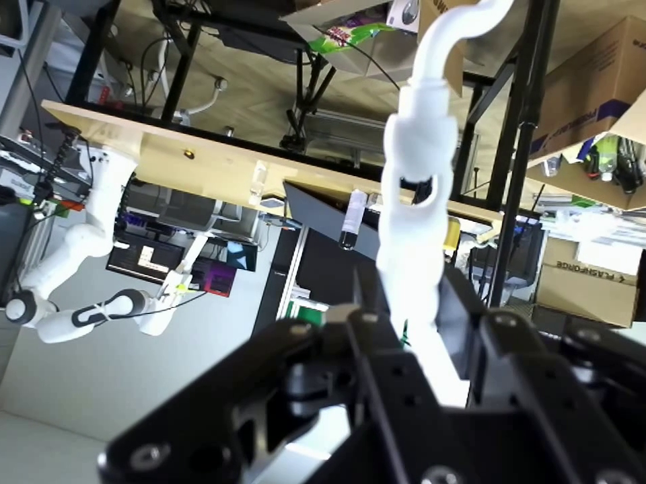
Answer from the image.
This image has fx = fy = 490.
1. For point (162, 326) and point (533, 308), whose distance to the camera is larger? Reply in plain English.
From the camera's viewpoint, the farther of point (162, 326) and point (533, 308) is point (533, 308).
2. For this image, determine the depth of point (139, 208). Reply in plain English.
Point (139, 208) has a depth from the camera of 3.74 m.
3. Quick one: depth of point (145, 383)? Reply in plain English.
Point (145, 383) appears at a camera distance of 4.01 m.
4. How far back from the lens is point (219, 301)? Reply in plain English.
The camera depth at point (219, 301) is 4.12 m.
5. What is the Euclidean distance between point (145, 383) and point (533, 308)? Reply in plain English.
Going straight from point (145, 383) to point (533, 308) covers 3.04 m.
6. Not the pixel distance, the real one: how far is point (282, 200) from point (556, 149)? Reply in plain English.
As the crow flies, point (282, 200) to point (556, 149) is 1.00 m.
7. From the camera's point of view, is point (282, 200) more than 4 m away? (yes/no)
no
